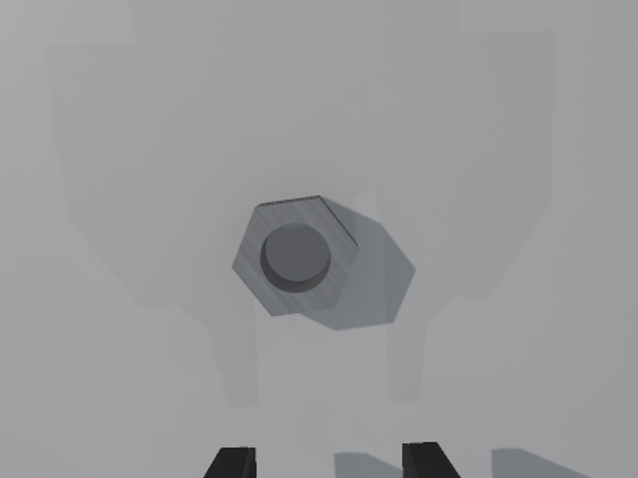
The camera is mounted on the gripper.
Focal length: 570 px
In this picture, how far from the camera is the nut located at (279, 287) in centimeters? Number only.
13.4
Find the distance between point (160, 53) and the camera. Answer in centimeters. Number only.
13.9
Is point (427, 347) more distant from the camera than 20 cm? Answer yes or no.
no
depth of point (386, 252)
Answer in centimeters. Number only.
14.5
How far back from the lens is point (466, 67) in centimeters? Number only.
13.9
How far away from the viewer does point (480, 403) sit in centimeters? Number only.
15.0
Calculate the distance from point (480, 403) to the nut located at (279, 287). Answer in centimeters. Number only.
6.3
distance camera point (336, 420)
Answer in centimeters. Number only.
15.1
